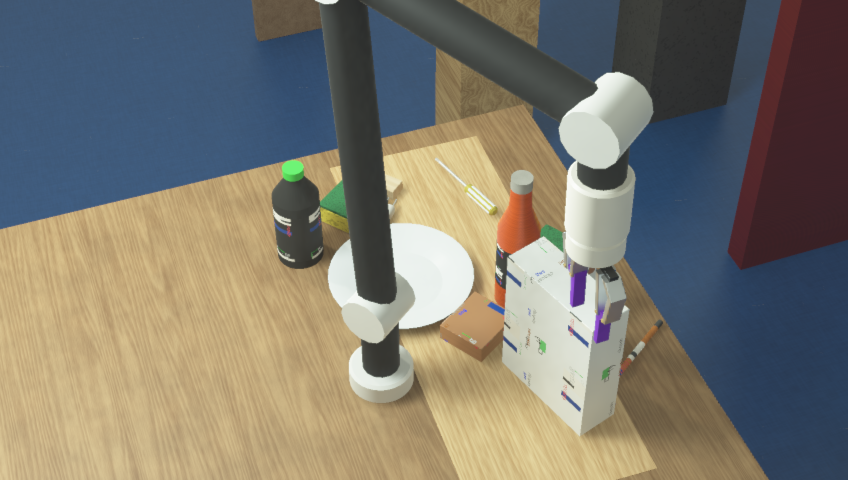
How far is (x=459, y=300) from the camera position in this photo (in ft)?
6.45

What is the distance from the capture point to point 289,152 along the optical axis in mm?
3601

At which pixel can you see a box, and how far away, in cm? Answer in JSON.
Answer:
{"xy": [559, 339], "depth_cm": 174.8}

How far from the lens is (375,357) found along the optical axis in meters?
1.82

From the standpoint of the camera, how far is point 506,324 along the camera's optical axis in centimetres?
184.9

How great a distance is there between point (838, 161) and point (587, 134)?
1961 mm

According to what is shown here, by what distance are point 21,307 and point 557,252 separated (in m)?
0.79

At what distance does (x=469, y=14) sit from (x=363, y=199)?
1.062 ft

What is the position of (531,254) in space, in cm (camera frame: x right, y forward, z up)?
(13.7, 176.4, -1.9)

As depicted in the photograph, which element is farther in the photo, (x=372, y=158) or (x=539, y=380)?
(x=539, y=380)

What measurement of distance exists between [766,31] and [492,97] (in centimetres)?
103.4

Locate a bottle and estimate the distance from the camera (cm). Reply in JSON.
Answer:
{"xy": [297, 218], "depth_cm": 196.6}

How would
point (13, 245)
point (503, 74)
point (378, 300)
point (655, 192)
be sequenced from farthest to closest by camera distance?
point (655, 192) → point (13, 245) → point (378, 300) → point (503, 74)

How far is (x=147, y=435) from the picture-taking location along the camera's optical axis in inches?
71.83

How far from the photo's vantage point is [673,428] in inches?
72.00

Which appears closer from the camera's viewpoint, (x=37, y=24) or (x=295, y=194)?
(x=295, y=194)

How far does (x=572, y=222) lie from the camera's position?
143.4 centimetres

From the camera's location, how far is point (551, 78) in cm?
135.4

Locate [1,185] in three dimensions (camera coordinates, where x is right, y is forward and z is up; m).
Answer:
(-1.075, 3.516, 0.139)
